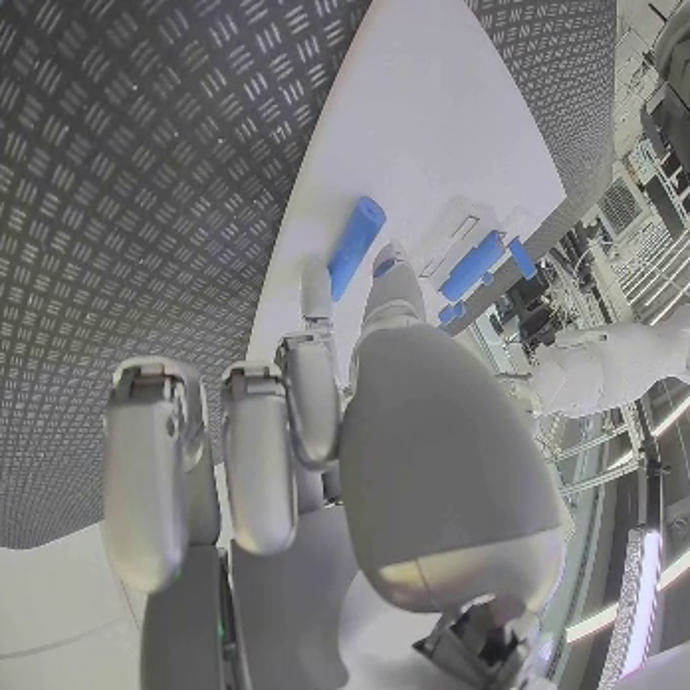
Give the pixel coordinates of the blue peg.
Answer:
(359, 244)

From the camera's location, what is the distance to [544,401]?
1.107 feet

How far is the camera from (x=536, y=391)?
34.9 cm

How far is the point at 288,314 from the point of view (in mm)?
166

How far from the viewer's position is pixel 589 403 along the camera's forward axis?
289 millimetres

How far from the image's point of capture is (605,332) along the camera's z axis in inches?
11.28

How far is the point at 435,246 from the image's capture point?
175 millimetres

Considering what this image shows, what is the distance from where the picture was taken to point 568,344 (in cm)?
32.7
